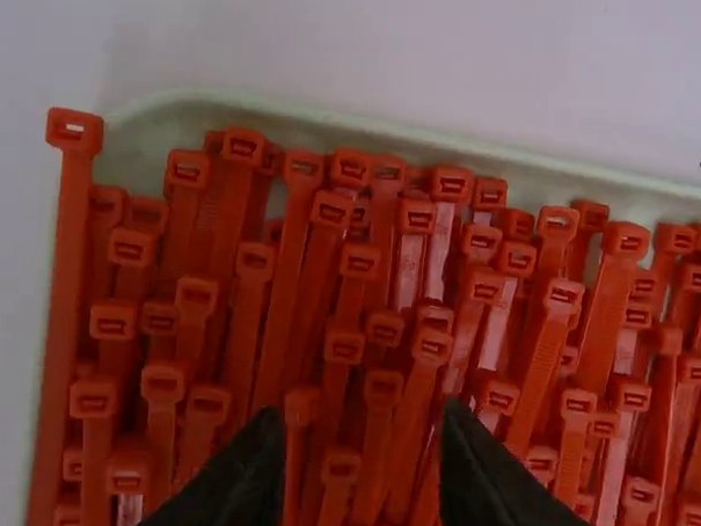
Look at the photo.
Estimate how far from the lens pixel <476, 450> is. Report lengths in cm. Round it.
Pixel <476, 450> sits about 7 cm away.
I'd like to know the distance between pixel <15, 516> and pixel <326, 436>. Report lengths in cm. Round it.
Best guess: 8 cm.
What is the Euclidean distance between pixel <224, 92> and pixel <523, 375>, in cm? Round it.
I'd say 10 cm.
